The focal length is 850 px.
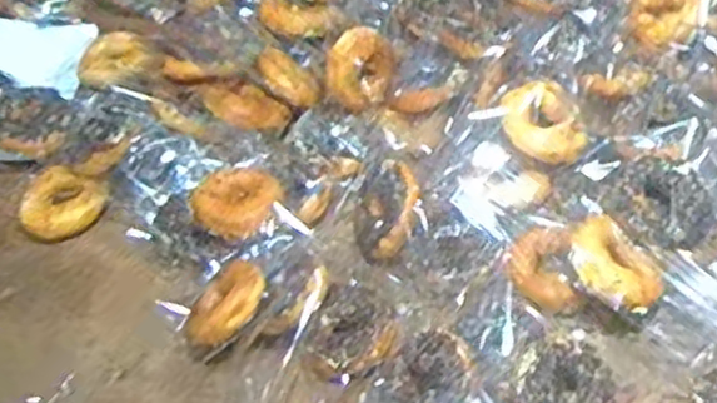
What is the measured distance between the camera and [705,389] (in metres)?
0.686

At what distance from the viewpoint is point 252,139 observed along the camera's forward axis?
2.934 ft

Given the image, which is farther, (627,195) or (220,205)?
(220,205)

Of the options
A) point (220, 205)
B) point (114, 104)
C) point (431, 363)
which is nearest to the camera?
point (431, 363)

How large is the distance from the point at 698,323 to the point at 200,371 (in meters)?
0.447

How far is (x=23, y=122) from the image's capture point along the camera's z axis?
989 mm

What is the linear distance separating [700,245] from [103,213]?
1.976ft

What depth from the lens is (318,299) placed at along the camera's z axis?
0.760 m

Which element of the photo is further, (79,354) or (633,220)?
(79,354)

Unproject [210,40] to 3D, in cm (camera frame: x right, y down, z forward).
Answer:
(-17.4, -19.0, 101.5)

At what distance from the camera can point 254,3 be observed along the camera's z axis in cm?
106.6

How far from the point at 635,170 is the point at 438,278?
0.206 m

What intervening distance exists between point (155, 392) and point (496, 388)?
12.10 inches

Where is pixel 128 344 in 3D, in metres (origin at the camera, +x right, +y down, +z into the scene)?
(-0.216, 0.135, 0.829)

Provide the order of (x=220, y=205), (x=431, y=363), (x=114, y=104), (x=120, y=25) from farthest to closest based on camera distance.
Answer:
(x=120, y=25), (x=114, y=104), (x=220, y=205), (x=431, y=363)

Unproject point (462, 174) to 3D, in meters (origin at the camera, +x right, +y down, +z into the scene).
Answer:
(0.103, -0.027, 0.837)

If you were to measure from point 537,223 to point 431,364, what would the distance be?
207 mm

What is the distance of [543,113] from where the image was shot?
2.716 ft

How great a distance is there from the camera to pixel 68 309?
0.874 m

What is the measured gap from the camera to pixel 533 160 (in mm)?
829

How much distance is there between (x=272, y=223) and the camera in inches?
33.01

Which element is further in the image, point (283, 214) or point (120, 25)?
point (120, 25)

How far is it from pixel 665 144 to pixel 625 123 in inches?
2.07
